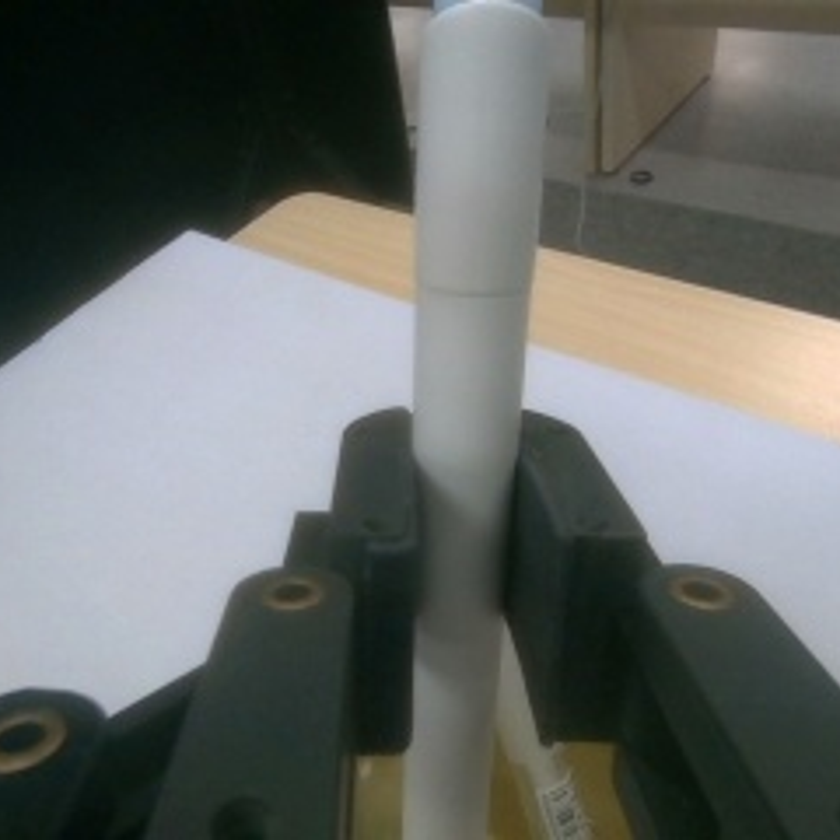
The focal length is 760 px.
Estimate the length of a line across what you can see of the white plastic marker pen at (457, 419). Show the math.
Actual size ≈ 1.2 cm
Edges: (414, 418), (519, 422)
Apparent size = √((519 − 414)² + (422 − 418)²) = 105 px
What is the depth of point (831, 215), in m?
1.461
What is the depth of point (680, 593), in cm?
7.1
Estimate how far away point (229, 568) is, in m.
0.300
